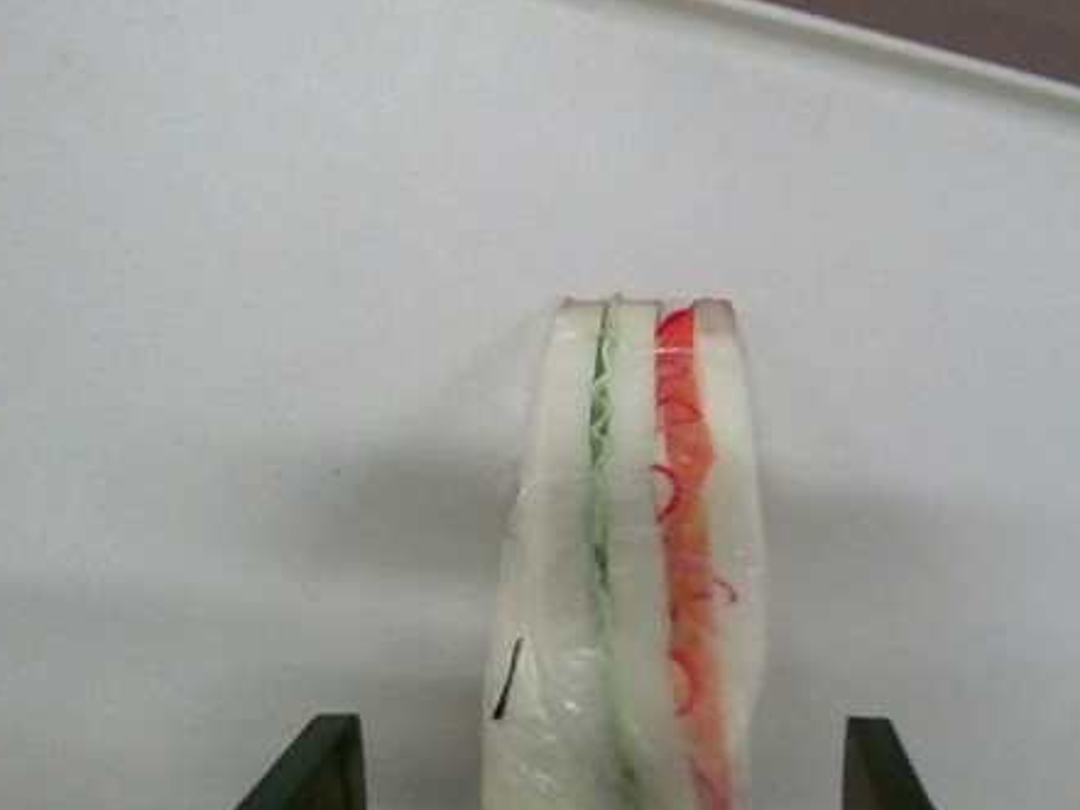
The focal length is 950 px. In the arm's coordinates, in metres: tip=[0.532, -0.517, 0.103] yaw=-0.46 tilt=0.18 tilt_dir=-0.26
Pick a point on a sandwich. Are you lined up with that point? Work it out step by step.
Sandwich: pixel (633, 674)
Where the gripper would land: (590, 664)
Error right in the picture ≈ 0.009 m
Error up in the picture ≈ -0.002 m
Picture right, in the arm's axes = (cos(yaw), sin(yaw)) = (cos(-0.46), sin(-0.46)) = (0.896, -0.444)
Picture up, in the arm's axes = (-sin(yaw), cos(yaw)) = (0.444, 0.896)
Move = error right * picture right + error up * picture up = 0.009 * (0.896, -0.444) + (-0.002) * (0.444, 0.896) = (0.007, -0.006) m
Target = tip + move = (0.532, -0.517) + (0.007, -0.006) = (0.539, -0.523) m
Distance to move = sqrt(0.007^2 + (-0.006)^2) = 0.009 m
Lined up (within 0.02 m)? 0.009 < 0.02, so yes
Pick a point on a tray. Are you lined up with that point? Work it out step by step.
Tray: pixel (184, 329)
Where the gripper would land: (590, 664)
Error right in the picture ≈ -0.094 m
Error up in the picture ≈ 0.071 m
Picture right, in the arm's axes = (cos(yaw), sin(yaw)) = (cos(-0.46), sin(-0.46)) = (0.896, -0.444)
Picture up, in the arm's axes = (-sin(yaw), cos(yaw)) = (0.444, 0.896)
Move = error right * picture right + error up * picture up = -0.094 * (0.896, -0.444) + 0.071 * (0.444, 0.896) = (-0.053, 0.105) m
Target = tip + move = (0.532, -0.517) + (-0.053, 0.105) = (0.479, -0.412) m
Distance to move = sqrt((-0.053)^2 + 0.105^2) = 0.118 m
Lined up (within 0.02 m)? 0.118 >= 0.02, so no
